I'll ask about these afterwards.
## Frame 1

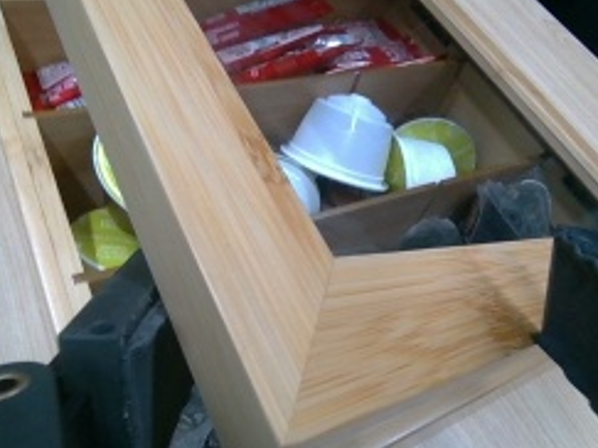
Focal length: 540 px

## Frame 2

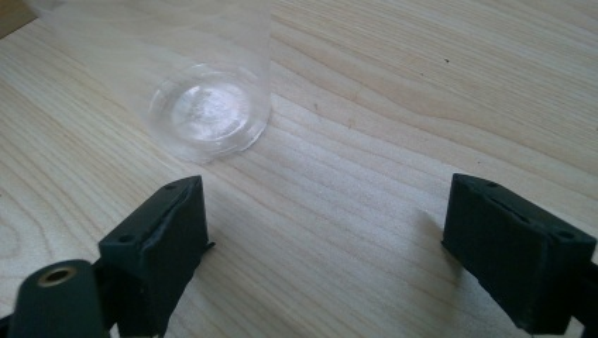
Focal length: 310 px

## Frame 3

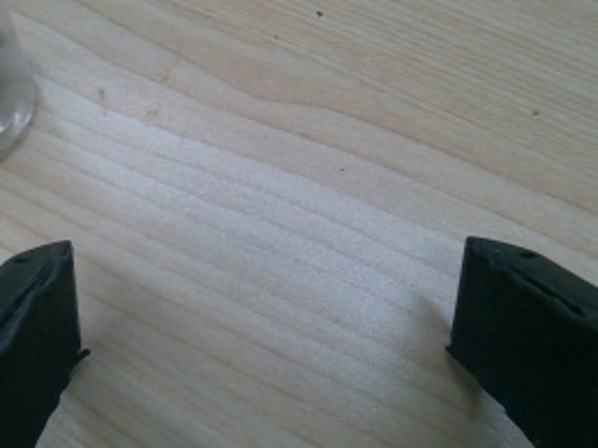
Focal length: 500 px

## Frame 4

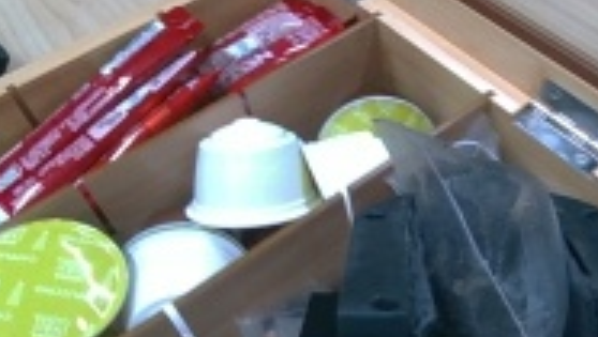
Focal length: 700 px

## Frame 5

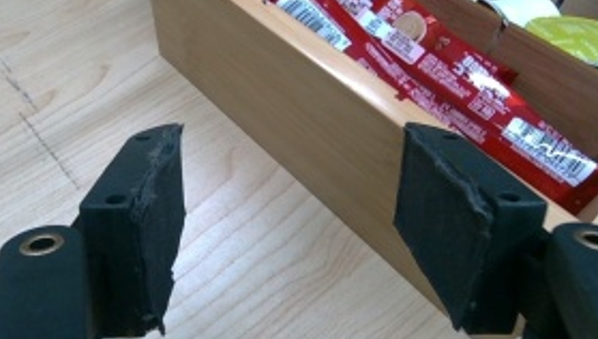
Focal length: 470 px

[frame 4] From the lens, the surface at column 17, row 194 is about 29 centimetres away.
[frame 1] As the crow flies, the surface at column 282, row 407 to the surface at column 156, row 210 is 4 centimetres.
